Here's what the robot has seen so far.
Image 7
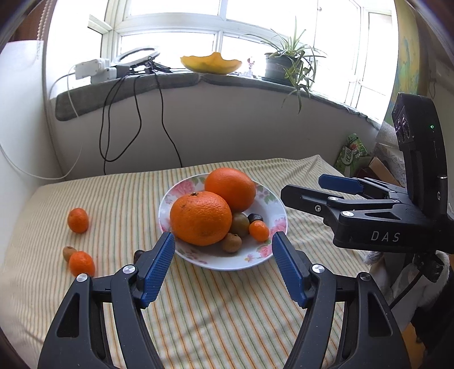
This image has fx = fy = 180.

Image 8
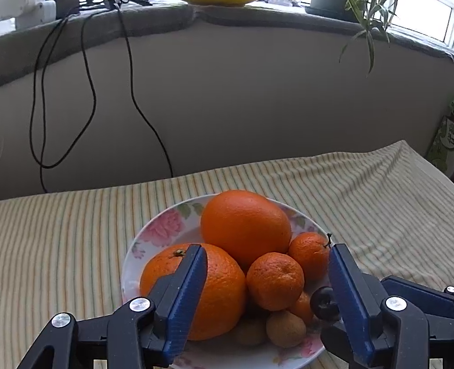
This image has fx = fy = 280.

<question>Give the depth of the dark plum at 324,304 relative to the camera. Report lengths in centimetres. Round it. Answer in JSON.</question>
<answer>{"answer_cm": 17}</answer>
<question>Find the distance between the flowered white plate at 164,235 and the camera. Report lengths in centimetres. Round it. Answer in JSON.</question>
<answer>{"answer_cm": 24}</answer>
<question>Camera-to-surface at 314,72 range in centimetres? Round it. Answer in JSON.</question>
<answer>{"answer_cm": 46}</answer>
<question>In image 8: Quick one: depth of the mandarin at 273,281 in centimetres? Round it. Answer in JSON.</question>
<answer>{"answer_cm": 16}</answer>
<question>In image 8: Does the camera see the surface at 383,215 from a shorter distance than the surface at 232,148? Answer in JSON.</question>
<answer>{"answer": true}</answer>
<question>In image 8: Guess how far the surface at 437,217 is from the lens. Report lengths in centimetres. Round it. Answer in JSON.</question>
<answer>{"answer_cm": 29}</answer>
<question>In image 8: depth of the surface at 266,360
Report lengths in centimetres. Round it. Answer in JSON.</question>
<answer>{"answer_cm": 16}</answer>
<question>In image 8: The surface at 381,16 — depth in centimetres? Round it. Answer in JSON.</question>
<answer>{"answer_cm": 31}</answer>
